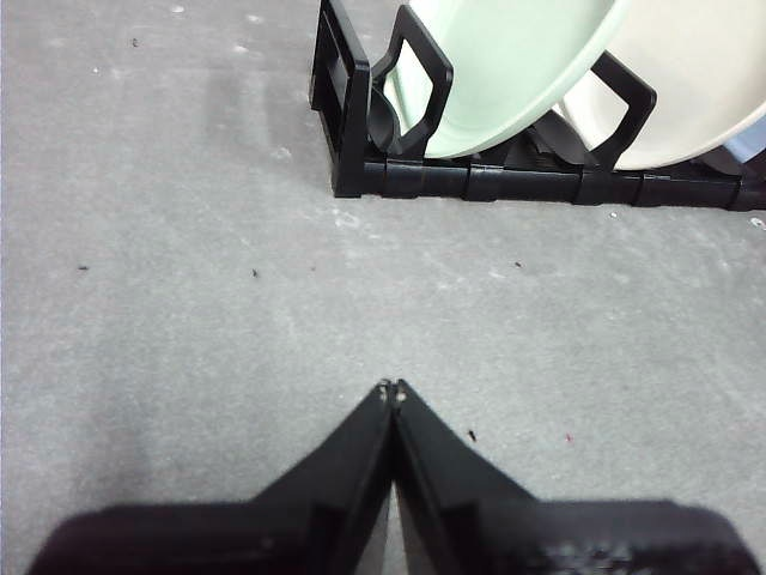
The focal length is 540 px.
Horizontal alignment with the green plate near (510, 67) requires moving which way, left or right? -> right
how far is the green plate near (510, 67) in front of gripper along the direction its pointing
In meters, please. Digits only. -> 0.228
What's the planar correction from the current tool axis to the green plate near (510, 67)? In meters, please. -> 0.069 to the right, then 0.081 up
